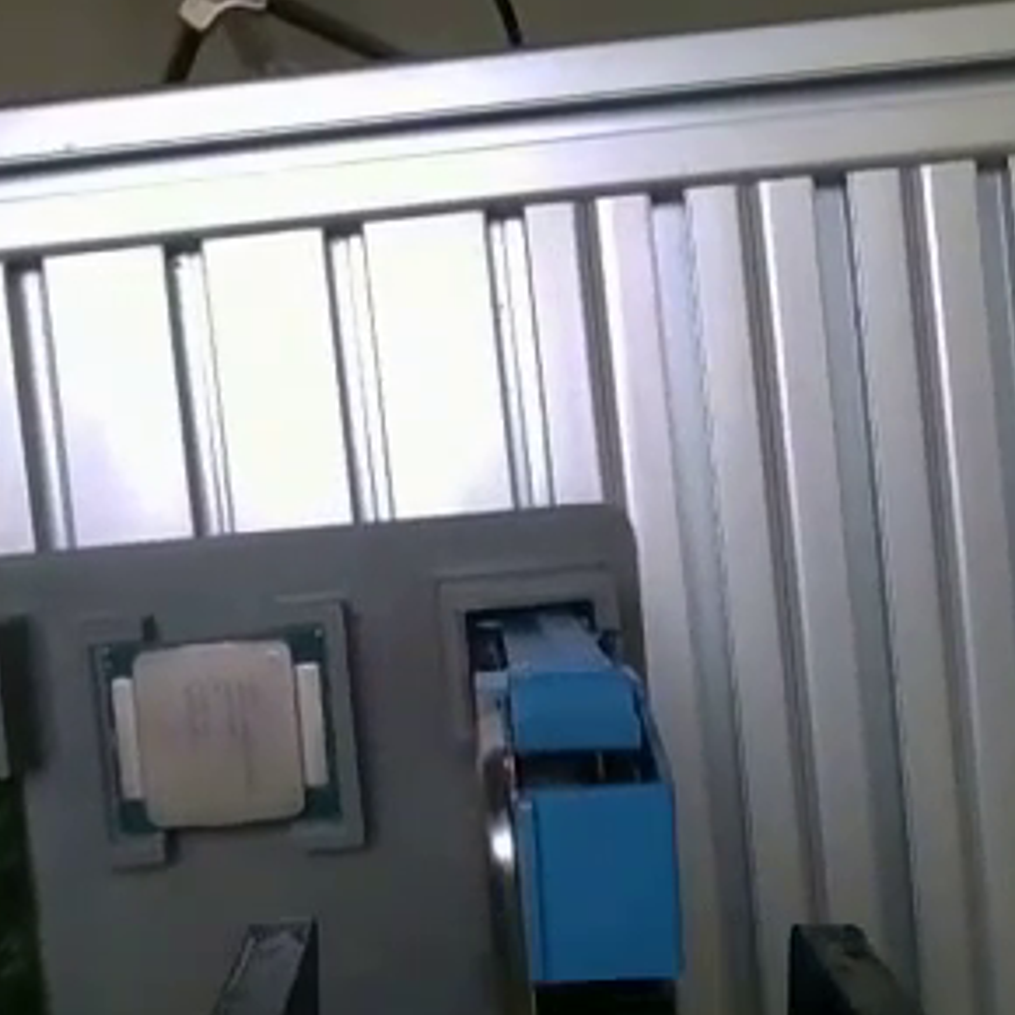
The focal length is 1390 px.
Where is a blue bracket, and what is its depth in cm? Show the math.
Location: (600, 880)
Edge pixels: (517, 812), (668, 784)
Apparent size = sqrt((668 - 517)**2 + (812 - 784)**2) = 154 px
Actual size ~ 2.0 cm
Depth = focal length * actual size / apparent size = 1390 * 2.0 / 154 = 18.1 cm
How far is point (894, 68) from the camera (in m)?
0.325
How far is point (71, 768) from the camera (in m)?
0.320
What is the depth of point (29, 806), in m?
0.321
